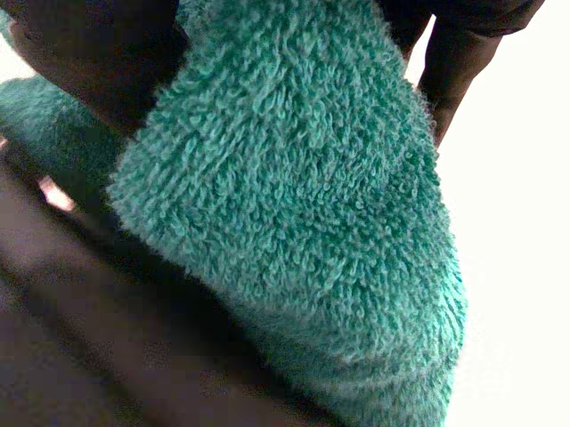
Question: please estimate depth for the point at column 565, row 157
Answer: 463 millimeters

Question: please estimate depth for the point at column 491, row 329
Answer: 442 millimeters

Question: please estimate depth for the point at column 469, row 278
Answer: 461 millimeters

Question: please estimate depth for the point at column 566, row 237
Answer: 443 millimeters

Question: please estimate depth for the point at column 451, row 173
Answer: 496 millimeters

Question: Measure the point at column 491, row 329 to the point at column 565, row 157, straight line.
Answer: 250 millimeters

